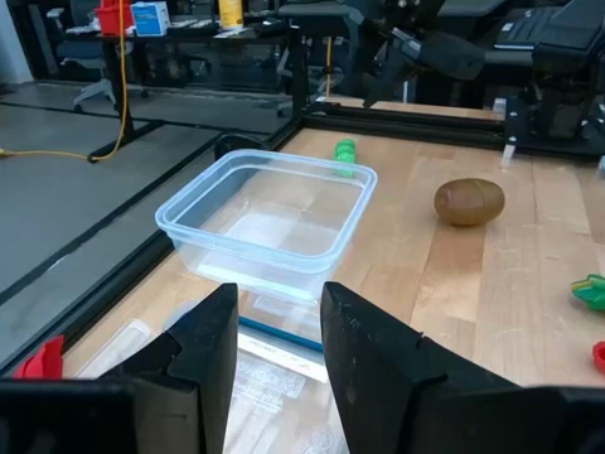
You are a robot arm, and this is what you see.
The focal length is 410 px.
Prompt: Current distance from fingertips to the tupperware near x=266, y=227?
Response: It's 342 mm.

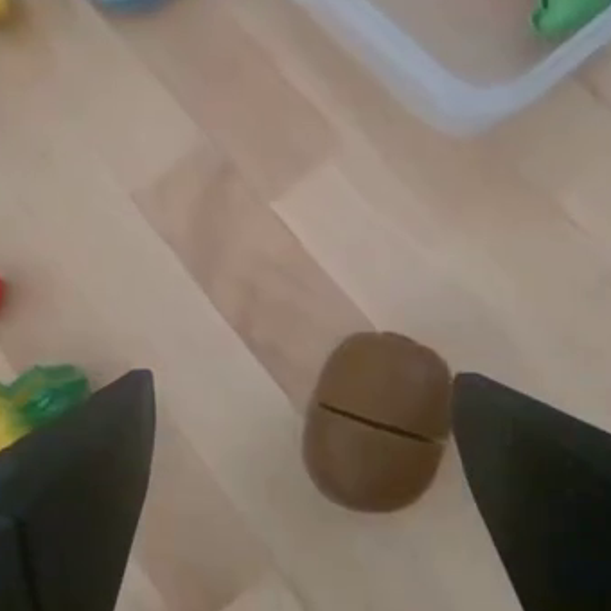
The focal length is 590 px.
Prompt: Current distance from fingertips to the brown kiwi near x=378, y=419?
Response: It's 91 mm.

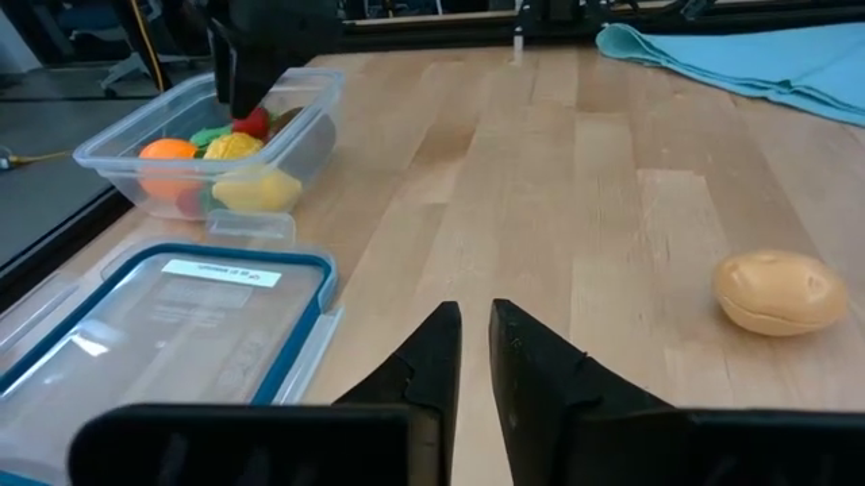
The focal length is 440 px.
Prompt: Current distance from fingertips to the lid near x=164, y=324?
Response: It's 247 mm.

